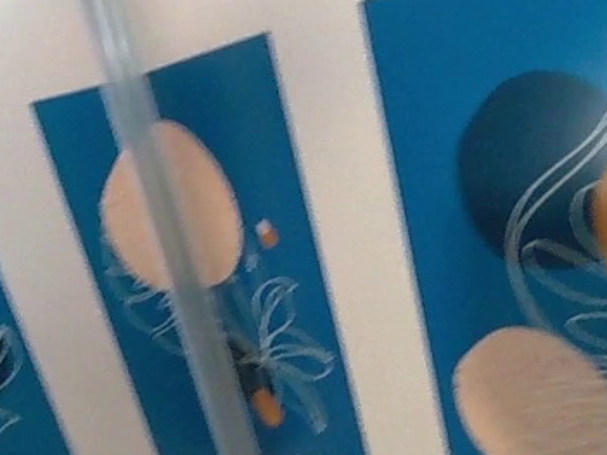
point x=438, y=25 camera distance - 56.3 cm
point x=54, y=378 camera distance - 83.5 cm
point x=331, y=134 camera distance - 68.6 cm
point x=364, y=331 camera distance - 74.6 cm
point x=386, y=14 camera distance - 59.5 cm
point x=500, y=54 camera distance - 53.2 cm
